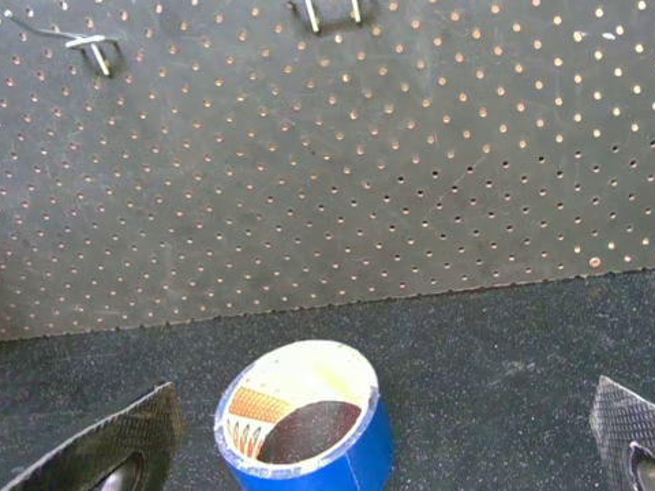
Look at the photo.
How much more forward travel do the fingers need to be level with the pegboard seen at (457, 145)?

Roughly 0.241 metres.

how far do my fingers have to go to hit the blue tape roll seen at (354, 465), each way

0.017 metres left, then 0.118 metres down, then 0.065 metres forward.

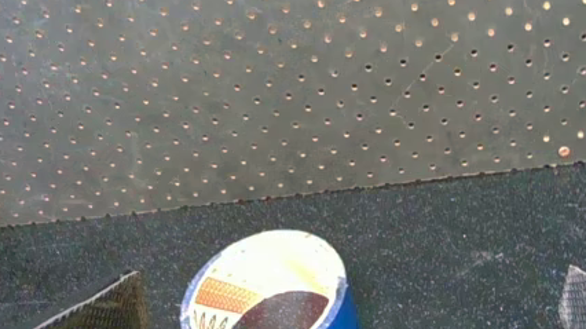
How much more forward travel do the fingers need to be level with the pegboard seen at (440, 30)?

Roughly 0.240 metres.

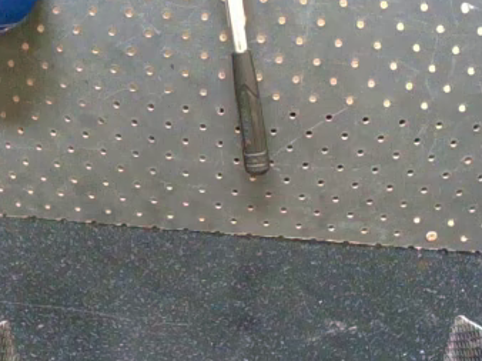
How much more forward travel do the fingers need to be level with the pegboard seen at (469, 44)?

Roughly 0.232 metres.

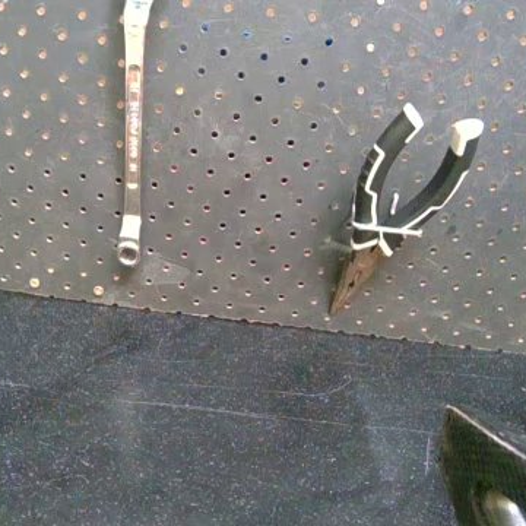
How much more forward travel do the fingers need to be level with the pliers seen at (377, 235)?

Roughly 0.222 metres.

